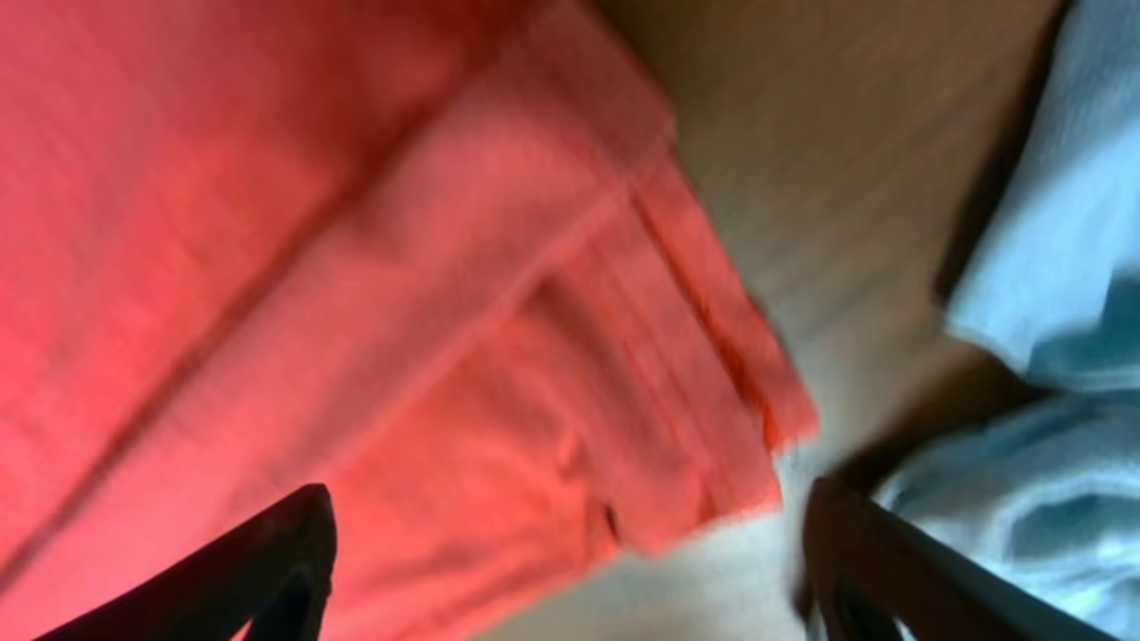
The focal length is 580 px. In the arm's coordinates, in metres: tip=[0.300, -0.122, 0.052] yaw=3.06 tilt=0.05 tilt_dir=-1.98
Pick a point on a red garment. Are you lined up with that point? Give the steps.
Red garment: pixel (369, 283)
Going straight down, the gripper lands at: (562, 360)
Gap right in the picture: about -0.049 m
Gap up in the picture: about 0.021 m
Picture right, in the arm's axes = (cos(yaw), sin(yaw)) = (cos(3.06), sin(3.06)) = (-0.997, 0.082)
Picture up, in the arm's axes = (-sin(yaw), cos(yaw)) = (-0.082, -0.997)
Move = gap right * picture right + gap up * picture up = -0.049 * (-0.997, 0.082) + 0.021 * (-0.082, -0.997) = (0.047, -0.025) m
Goal = tip + move = (0.300, -0.122) + (0.047, -0.025) = (0.347, -0.147) m
Distance to move = sqrt(0.047^2 + (-0.025)^2) = 0.053 m
Lined up (within 0.02 m)? 0.053 >= 0.02, so no
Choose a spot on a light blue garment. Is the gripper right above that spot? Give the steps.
Light blue garment: pixel (1046, 296)
Going straight down, the gripper lands at: (562, 360)
Gap right in the picture: about 0.117 m
Gap up in the picture: about 0.022 m
Picture right, in the arm's axes = (cos(yaw), sin(yaw)) = (cos(3.06), sin(3.06)) = (-0.997, 0.082)
Picture up, in the arm's axes = (-sin(yaw), cos(yaw)) = (-0.082, -0.997)
Move = gap right * picture right + gap up * picture up = 0.117 * (-0.997, 0.082) + 0.022 * (-0.082, -0.997) = (-0.118, -0.012) m
Goal = tip + move = (0.300, -0.122) + (-0.118, -0.012) = (0.182, -0.134) m
Distance to move = sqrt((-0.118)^2 + (-0.012)^2) = 0.119 m
Lined up (within 0.02 m)? 0.119 >= 0.02, so no
